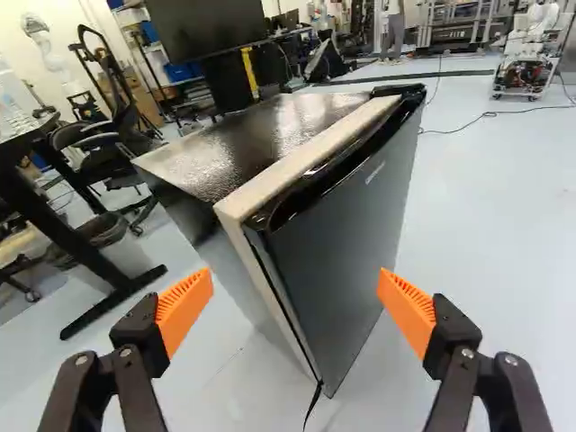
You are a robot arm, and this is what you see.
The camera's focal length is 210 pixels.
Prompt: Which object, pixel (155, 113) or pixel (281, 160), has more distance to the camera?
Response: Pixel (155, 113).

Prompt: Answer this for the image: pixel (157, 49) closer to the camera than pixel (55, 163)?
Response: No.

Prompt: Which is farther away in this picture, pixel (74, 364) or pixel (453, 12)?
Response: Pixel (453, 12).

